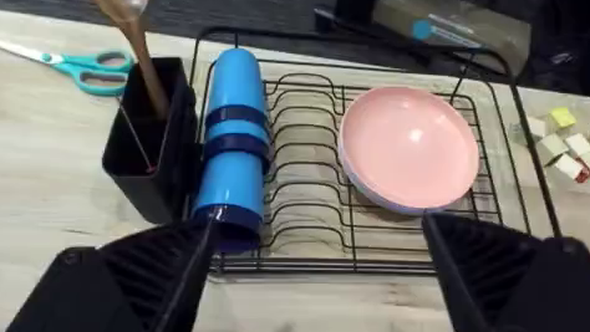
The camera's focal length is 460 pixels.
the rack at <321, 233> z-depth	0.549 meters.
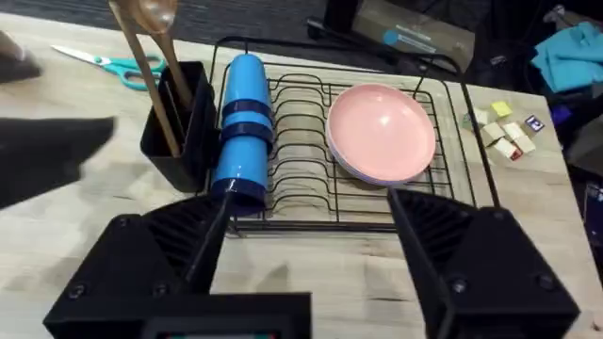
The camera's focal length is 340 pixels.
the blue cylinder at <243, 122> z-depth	0.473 meters.
